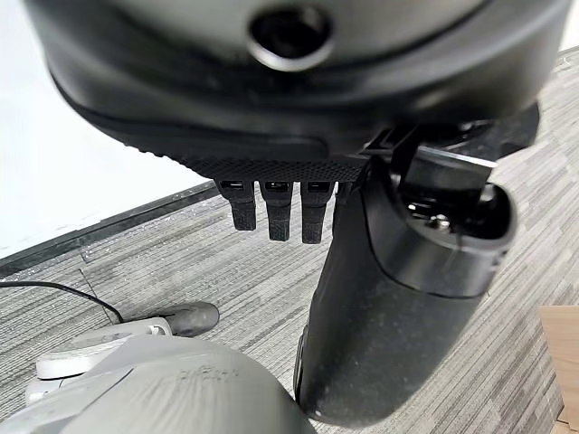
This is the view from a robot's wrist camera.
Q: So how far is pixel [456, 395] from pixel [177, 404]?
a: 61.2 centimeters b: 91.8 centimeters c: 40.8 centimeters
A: b
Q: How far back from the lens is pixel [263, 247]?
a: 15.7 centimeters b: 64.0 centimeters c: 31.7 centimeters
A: b
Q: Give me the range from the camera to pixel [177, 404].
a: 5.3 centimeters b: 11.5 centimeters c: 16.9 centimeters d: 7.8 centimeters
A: d
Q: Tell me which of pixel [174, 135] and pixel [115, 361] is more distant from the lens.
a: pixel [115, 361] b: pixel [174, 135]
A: a
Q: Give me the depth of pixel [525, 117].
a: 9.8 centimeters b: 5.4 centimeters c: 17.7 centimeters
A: b
